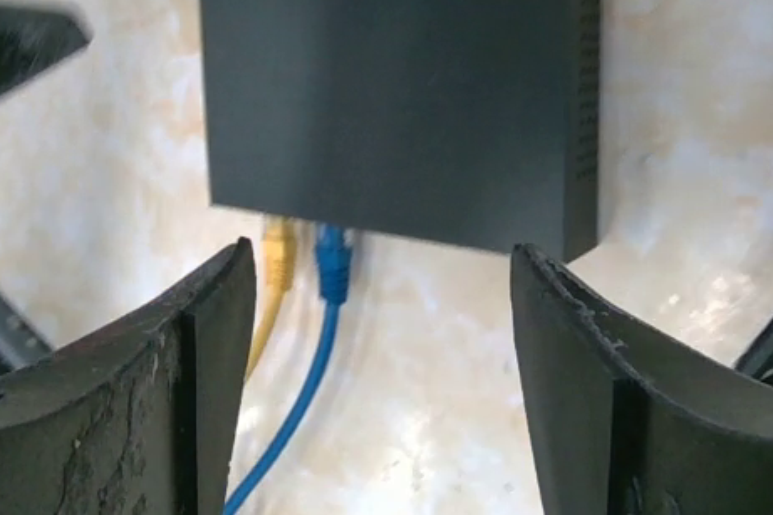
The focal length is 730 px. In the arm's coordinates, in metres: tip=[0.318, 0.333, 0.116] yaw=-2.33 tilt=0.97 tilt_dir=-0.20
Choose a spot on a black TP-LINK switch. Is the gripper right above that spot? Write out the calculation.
Black TP-LINK switch: pixel (403, 44)
Where the gripper would land: (547, 209)
Error right in the picture ≈ -0.050 m
Error up in the picture ≈ 0.049 m
Picture right, in the arm's axes = (cos(yaw), sin(yaw)) = (cos(-2.33), sin(-2.33)) = (-0.688, -0.725)
Picture up, in the arm's axes = (-sin(yaw), cos(yaw)) = (0.725, -0.688)
Move = error right × picture right + error up × picture up = -0.050 × (-0.688, -0.725) + 0.049 × (0.725, -0.688) = (0.070, 0.003) m
Target = tip + move = (0.318, 0.333) + (0.070, 0.003) = (0.388, 0.336) m
Distance to move = √(0.070² + 0.003²) = 0.070 m
Lined up (within 0.02 m)? 0.070 ≥ 0.02, so no
